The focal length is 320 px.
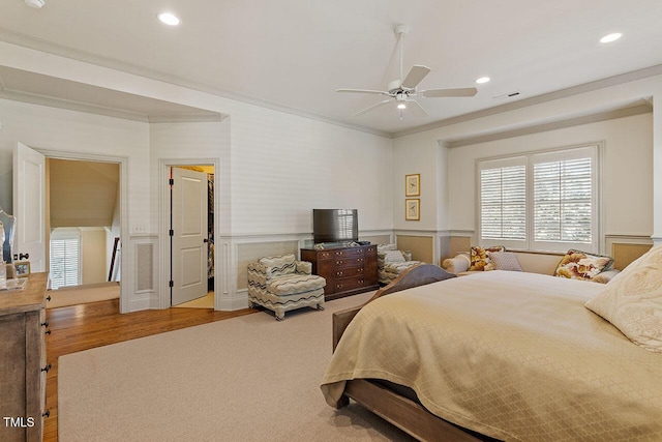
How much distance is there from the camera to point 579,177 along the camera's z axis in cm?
471

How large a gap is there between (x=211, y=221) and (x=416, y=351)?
545cm

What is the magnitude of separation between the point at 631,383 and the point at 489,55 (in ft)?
11.3

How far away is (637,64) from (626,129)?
0.91 m

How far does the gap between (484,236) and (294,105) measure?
157 inches

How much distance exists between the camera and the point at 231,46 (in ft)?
10.8

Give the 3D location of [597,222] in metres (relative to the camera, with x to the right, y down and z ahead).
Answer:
(3.75, 0.01, 4.54)

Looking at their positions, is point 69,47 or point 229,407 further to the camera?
point 69,47

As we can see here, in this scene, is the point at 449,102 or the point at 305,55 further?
the point at 449,102

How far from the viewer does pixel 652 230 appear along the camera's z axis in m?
4.04

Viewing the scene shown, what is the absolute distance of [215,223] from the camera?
4.67 meters

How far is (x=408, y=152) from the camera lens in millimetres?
6527

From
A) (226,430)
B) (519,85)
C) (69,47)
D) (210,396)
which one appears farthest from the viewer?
(519,85)

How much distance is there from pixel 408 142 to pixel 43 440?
20.8ft

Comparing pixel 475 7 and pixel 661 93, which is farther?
pixel 661 93

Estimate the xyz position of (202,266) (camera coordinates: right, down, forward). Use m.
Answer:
(-2.15, 0.76, 5.38)

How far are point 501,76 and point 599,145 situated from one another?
1.86 metres

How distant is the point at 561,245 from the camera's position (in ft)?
16.0

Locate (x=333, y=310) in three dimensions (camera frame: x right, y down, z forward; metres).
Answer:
(0.04, 1.24, 4.51)

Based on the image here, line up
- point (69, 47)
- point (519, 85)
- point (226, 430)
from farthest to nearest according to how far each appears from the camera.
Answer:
point (519, 85), point (69, 47), point (226, 430)

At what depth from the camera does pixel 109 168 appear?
241 inches

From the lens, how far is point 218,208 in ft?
15.2

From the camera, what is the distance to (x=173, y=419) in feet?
6.85
